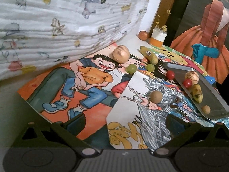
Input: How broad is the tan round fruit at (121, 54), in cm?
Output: around 4.9 cm
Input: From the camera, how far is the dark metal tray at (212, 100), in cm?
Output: around 35.9 cm
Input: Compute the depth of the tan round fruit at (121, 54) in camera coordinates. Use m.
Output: around 0.335 m
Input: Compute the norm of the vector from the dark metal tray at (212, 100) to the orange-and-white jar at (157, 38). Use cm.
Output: around 44.3 cm
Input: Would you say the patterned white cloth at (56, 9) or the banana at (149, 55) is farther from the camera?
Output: the banana
